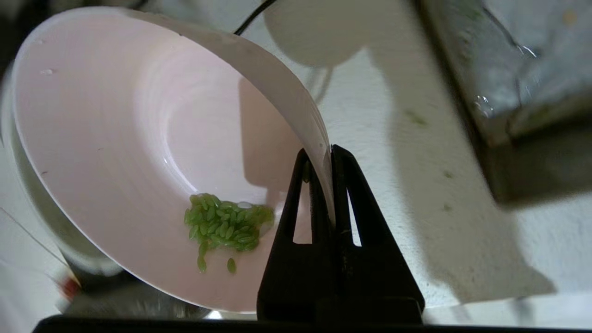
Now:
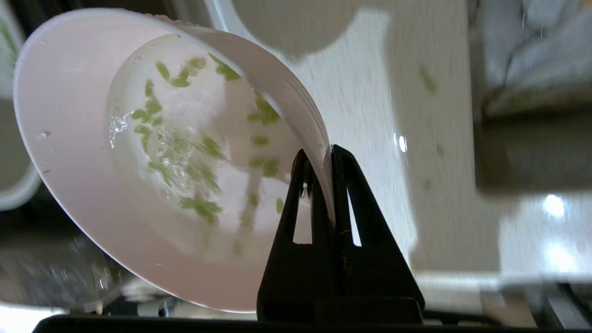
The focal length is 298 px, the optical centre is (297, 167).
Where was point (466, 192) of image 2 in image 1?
[490, 215]
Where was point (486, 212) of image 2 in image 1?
[517, 233]
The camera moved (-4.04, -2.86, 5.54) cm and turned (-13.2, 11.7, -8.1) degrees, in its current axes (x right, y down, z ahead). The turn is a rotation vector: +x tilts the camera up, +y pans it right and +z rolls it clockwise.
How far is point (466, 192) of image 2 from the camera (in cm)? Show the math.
Same point in image 1: (490, 215)
Lens distortion: small
Corrected for the turn = (490, 215) rotated by (13.2, -11.7, 8.1) degrees = (407, 164)
Shift in x = 407 - 466 = -59 px
Pixels from centre = 407 - 297 = 110 px
Depth = (focal length · move right - pixels from centre · move ahead) / shift = (298 · (-4.04) - 110 · 5.54) / (-59) = (-1203.92 - 609.4) / (-59) = -1813.32 / (-59) = 30.7 cm
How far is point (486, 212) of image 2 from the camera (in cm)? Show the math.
Same point in image 1: (517, 233)
Lens distortion: small
Corrected for the turn = (517, 233) rotated by (13.2, -11.7, 8.1) degrees = (424, 182)
Shift in x = 424 - 486 = -62 px
Pixels from centre = 424 - 297 = 127 px
Depth = (focal length · move right - pixels from centre · move ahead) / shift = (298 · (-4.04) - 127 · 5.54) / (-62) = (-1203.92 - 703.58) / (-62) = -1907.5 / (-62) = 30.8 cm
